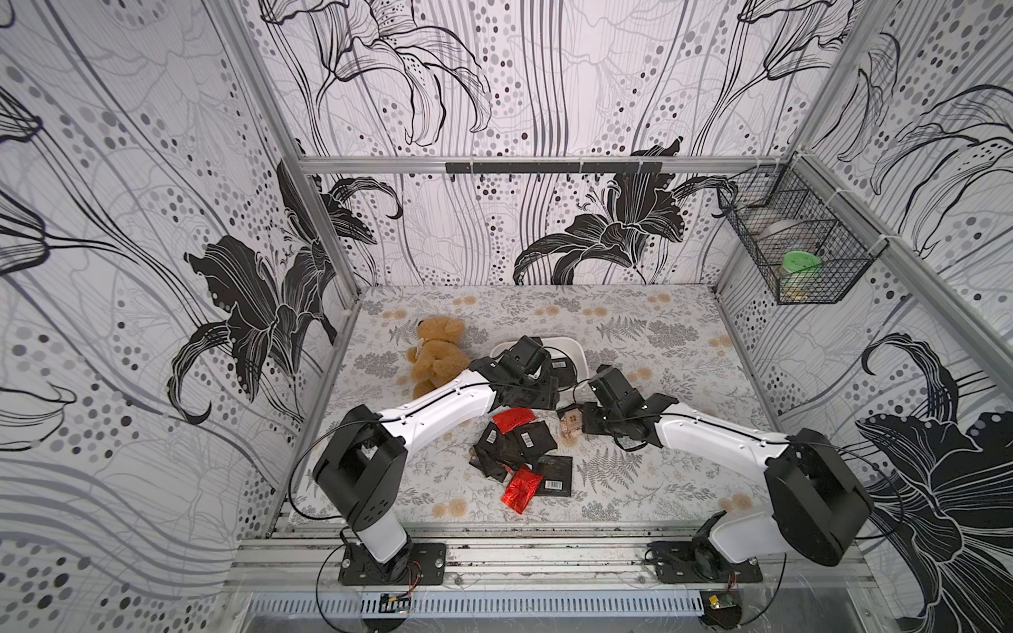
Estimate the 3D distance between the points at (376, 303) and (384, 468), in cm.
85.8
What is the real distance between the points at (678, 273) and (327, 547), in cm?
118.3
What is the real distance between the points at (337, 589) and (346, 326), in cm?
71.6
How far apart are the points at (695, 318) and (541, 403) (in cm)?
65.5
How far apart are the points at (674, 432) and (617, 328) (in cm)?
57.3
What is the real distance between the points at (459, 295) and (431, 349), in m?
0.309
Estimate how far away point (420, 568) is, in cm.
74.6
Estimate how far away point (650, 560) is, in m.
0.750
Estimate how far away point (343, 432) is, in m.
0.468
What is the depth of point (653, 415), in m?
0.619
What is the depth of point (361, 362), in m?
1.069
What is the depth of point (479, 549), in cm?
78.0
